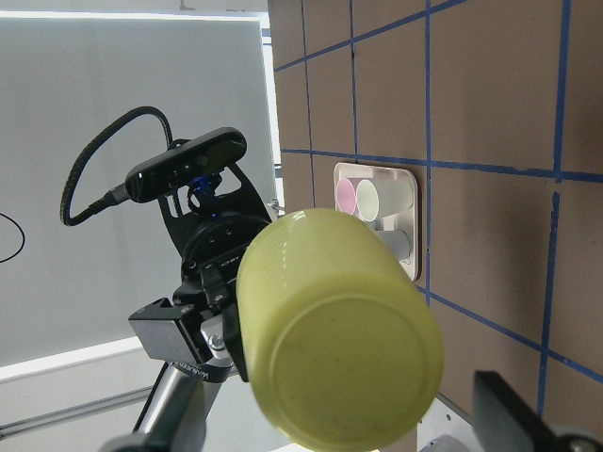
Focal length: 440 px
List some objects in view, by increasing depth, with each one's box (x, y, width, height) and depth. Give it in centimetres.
- white cup: [356, 179, 58, 42]; 76.1 cm
- white cup: [375, 231, 37, 30]; 81.8 cm
- white tray: [334, 163, 85, 118]; 82.8 cm

